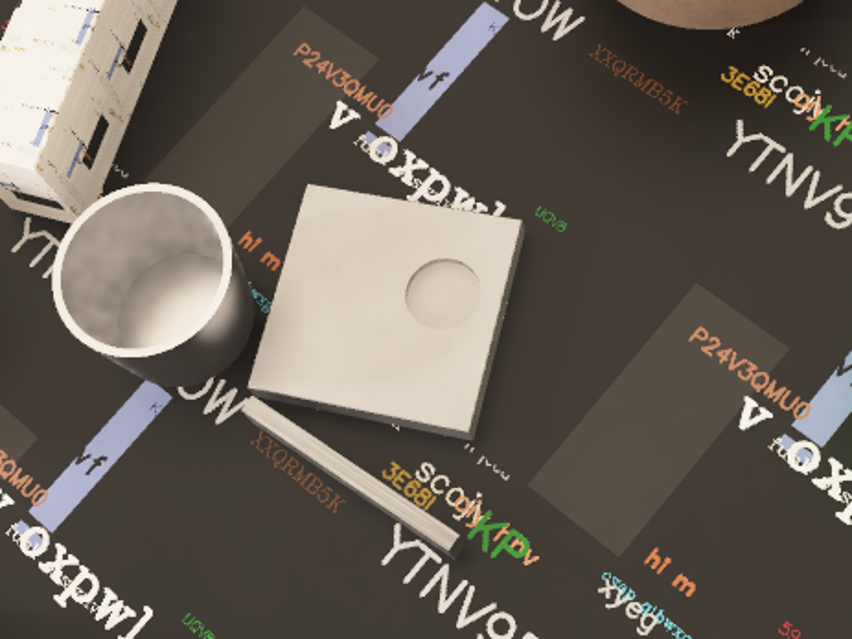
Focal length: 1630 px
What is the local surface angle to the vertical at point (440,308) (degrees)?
90 degrees
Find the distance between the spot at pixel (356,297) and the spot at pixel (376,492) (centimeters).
9.5 cm
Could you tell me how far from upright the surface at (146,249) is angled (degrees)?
6 degrees
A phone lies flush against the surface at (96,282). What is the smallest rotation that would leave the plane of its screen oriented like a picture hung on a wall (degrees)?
6 degrees
